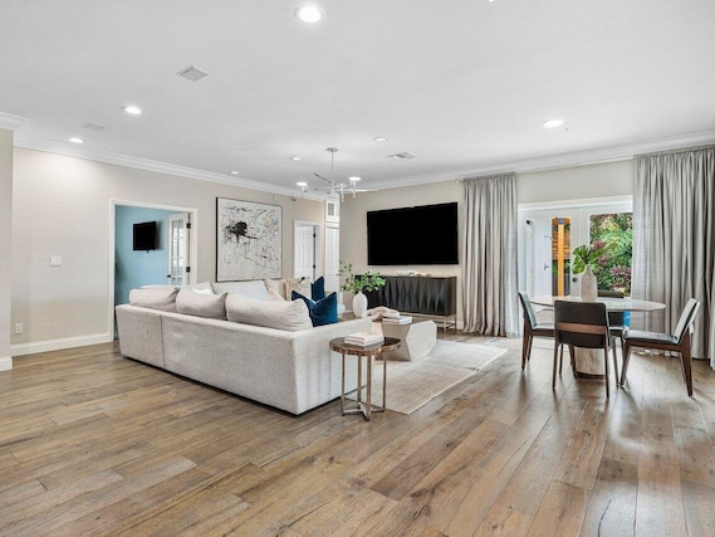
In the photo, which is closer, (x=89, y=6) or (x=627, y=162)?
(x=89, y=6)

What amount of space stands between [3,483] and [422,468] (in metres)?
2.21

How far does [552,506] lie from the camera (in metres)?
1.89

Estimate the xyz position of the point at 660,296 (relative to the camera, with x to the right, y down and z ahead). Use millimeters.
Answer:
(3692, 338, 4883)

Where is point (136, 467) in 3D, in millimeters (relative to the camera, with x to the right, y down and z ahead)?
(-1239, 1112, 2234)

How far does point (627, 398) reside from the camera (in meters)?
3.38

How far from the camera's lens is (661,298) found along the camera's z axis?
15.9 ft

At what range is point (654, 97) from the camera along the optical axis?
358 centimetres

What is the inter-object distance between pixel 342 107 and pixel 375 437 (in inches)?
115

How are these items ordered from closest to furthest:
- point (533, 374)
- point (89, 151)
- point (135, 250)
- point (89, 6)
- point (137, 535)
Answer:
1. point (137, 535)
2. point (89, 6)
3. point (533, 374)
4. point (89, 151)
5. point (135, 250)

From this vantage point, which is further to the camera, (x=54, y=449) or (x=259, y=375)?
(x=259, y=375)

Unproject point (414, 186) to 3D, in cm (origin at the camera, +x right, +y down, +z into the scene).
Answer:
(102, -147, 721)

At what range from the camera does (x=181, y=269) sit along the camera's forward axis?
671 cm

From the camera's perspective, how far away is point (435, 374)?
13.3 ft

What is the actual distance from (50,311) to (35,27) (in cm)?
367

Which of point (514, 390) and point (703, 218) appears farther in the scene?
point (703, 218)

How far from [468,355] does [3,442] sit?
426 centimetres

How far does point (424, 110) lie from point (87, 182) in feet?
14.7

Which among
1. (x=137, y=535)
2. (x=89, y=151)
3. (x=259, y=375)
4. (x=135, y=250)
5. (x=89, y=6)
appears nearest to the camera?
(x=137, y=535)

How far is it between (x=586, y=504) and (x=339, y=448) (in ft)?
4.33

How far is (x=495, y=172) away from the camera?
623 centimetres

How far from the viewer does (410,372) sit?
4083mm

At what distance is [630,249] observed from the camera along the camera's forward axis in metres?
5.50
